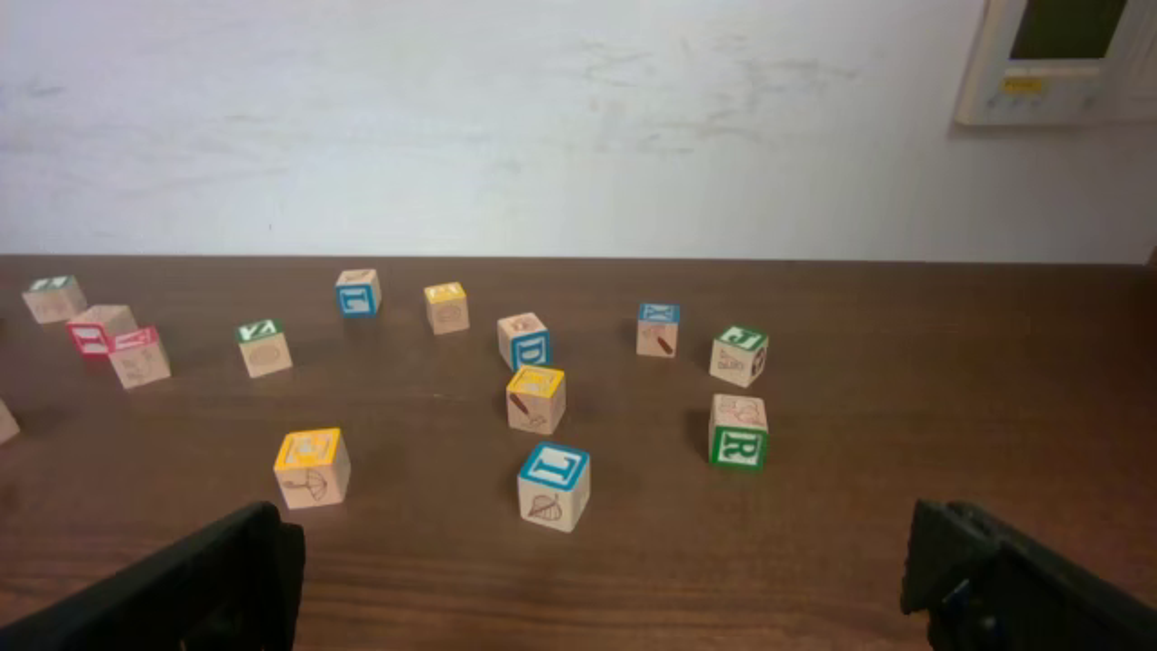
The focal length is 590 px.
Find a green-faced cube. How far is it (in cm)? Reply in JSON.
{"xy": [742, 344], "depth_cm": 42.3}
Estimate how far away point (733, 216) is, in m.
0.62
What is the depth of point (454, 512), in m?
0.32
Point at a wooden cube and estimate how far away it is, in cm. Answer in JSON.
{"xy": [311, 469], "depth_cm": 31.5}
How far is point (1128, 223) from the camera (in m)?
0.63
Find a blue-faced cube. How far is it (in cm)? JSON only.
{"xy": [358, 288], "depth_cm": 51.2}
